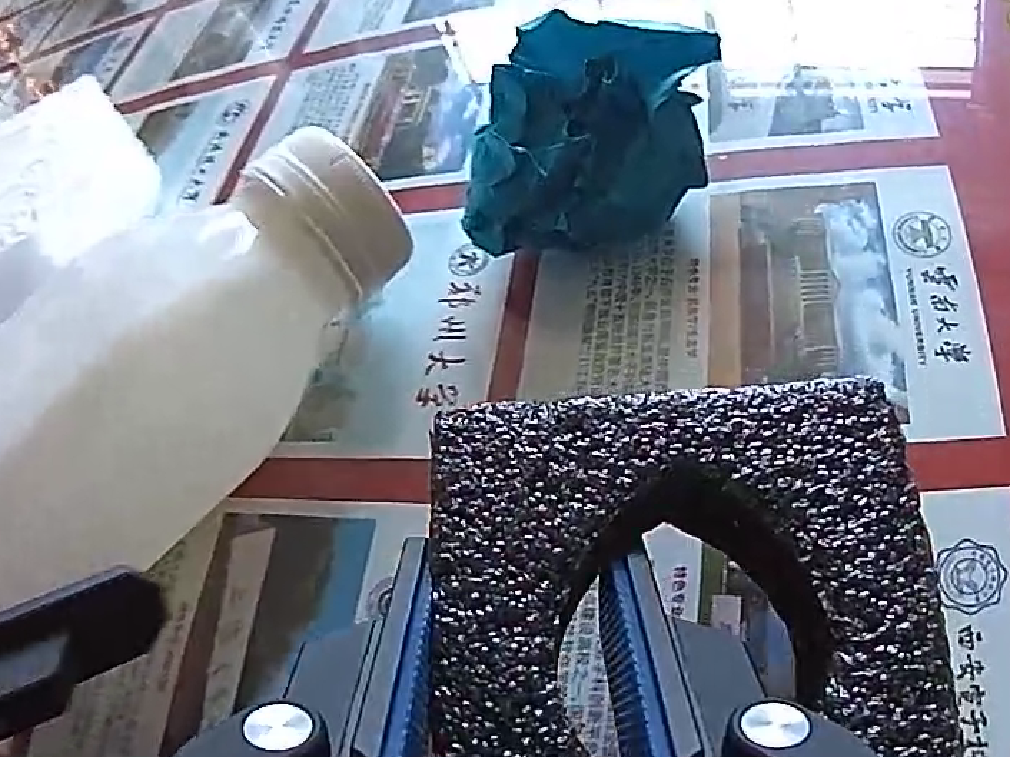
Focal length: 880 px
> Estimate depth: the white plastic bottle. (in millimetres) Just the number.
153
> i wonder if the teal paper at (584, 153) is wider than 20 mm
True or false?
true
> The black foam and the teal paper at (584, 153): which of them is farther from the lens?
teal paper
